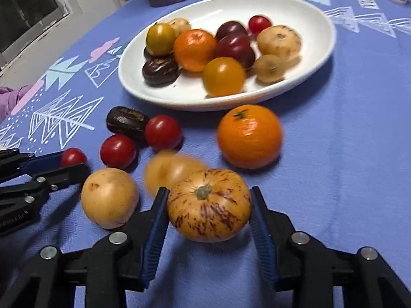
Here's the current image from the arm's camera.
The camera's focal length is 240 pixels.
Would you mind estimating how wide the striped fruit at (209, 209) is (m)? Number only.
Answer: 0.040
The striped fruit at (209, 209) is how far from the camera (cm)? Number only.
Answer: 9.9
